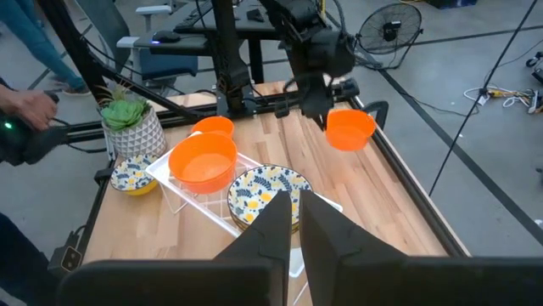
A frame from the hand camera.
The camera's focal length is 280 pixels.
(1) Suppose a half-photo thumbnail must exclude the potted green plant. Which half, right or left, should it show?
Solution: right
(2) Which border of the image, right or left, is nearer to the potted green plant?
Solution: left
